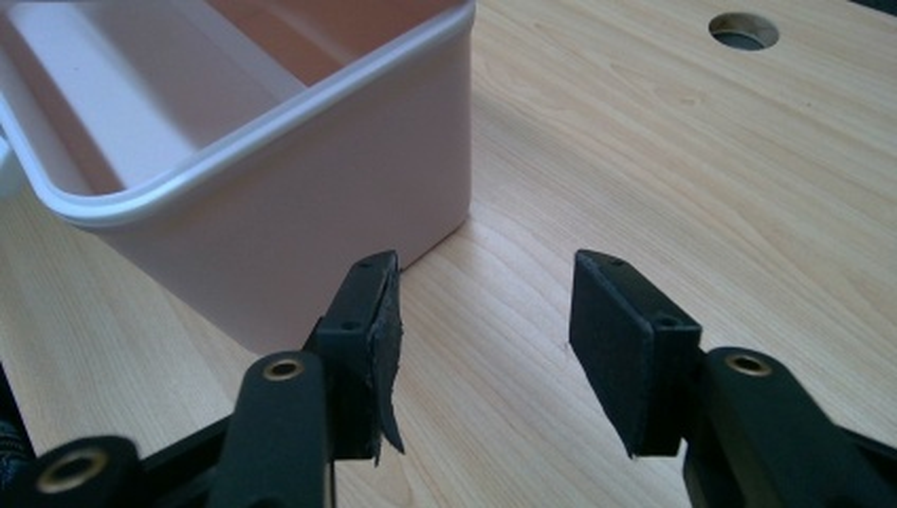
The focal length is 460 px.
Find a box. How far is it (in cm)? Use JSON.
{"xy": [238, 132], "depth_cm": 13.5}
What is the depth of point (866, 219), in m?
0.255
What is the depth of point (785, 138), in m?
0.289
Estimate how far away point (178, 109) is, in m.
0.187
